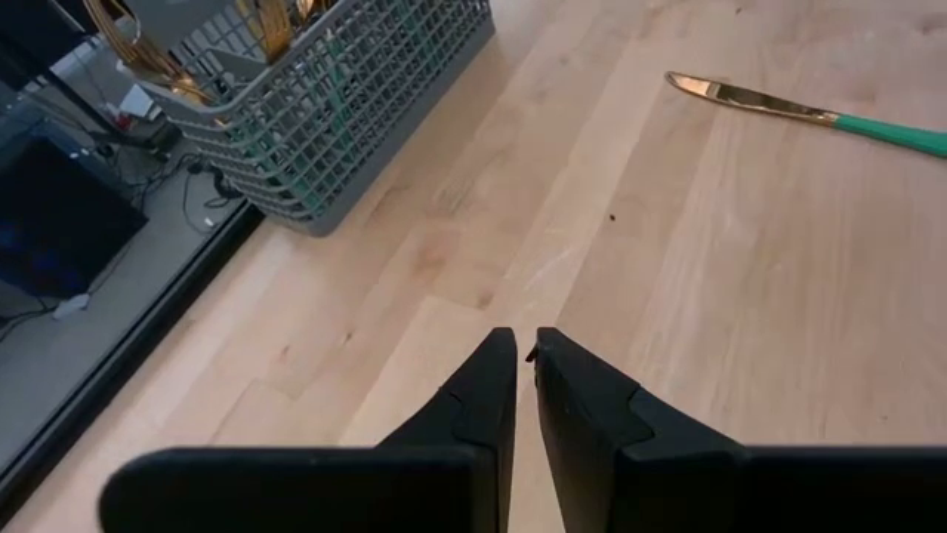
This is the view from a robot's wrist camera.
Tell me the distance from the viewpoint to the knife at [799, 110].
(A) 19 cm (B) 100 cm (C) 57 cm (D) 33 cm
(D) 33 cm
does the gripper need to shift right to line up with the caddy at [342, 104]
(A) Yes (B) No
(B) No
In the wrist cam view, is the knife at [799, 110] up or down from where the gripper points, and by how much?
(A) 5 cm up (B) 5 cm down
(A) 5 cm up
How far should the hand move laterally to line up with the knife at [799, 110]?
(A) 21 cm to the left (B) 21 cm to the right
(B) 21 cm to the right
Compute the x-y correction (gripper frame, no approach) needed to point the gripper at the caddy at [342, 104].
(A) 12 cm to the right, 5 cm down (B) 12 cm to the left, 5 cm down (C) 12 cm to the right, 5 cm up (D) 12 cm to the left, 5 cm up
(D) 12 cm to the left, 5 cm up
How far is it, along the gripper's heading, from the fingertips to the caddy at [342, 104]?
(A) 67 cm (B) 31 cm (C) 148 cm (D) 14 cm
(B) 31 cm
